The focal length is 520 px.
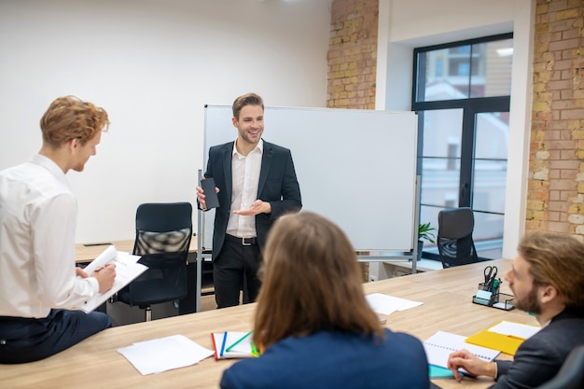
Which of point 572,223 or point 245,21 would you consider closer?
point 572,223

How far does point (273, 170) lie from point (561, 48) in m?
2.48

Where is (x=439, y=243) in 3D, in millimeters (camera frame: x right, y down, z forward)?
(1098, 367, 3895)

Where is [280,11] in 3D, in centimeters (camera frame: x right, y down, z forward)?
(-12, -190, 546)

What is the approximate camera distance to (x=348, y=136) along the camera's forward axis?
4.25 metres

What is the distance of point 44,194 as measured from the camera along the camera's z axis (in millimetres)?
1680

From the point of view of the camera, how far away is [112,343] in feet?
6.45

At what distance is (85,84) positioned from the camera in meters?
4.30

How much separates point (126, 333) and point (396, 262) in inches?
130

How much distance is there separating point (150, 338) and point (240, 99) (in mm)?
1545

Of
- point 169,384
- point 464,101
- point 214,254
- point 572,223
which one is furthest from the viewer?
point 464,101

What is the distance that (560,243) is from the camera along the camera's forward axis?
1577mm

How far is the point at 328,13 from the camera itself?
586 cm

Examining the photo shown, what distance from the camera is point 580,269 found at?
4.98ft

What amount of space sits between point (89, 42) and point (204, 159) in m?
1.45

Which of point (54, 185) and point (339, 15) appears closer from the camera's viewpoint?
point (54, 185)

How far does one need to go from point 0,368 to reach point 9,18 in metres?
3.14

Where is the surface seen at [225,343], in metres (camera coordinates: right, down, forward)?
(-0.25, 0.56, 1.95)

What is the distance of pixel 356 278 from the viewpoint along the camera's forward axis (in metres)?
1.08

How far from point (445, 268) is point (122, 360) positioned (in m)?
2.67

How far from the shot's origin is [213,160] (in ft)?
10.7

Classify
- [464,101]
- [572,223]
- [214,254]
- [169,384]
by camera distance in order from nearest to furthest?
[169,384] → [214,254] → [572,223] → [464,101]
